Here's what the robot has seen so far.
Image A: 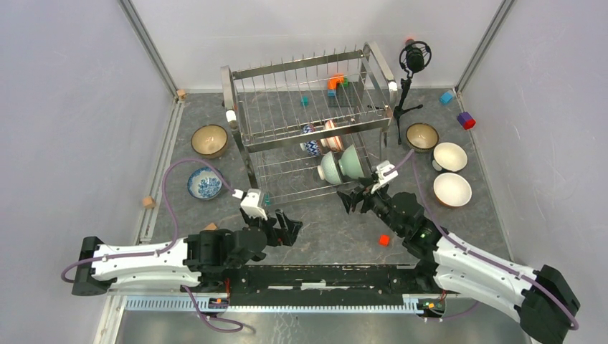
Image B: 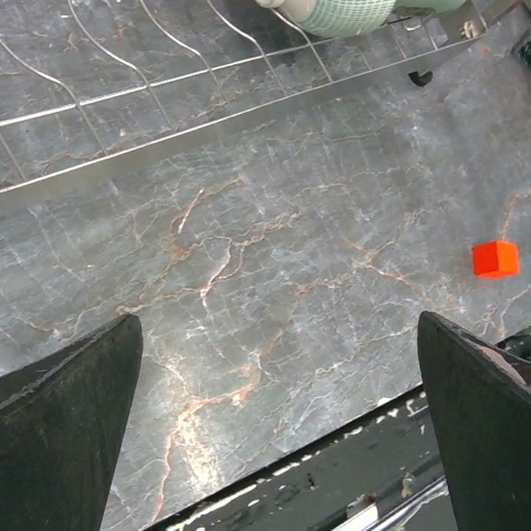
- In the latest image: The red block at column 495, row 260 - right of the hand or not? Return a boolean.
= True
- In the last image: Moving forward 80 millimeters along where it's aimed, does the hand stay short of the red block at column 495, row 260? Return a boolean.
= True
